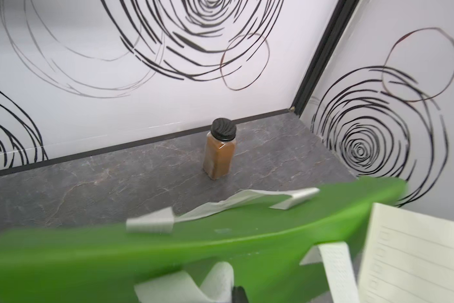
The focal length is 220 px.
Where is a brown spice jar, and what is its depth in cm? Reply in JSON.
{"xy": [222, 134], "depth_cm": 35.3}
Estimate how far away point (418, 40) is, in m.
0.398
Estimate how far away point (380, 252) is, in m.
0.132
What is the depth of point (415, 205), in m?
0.467
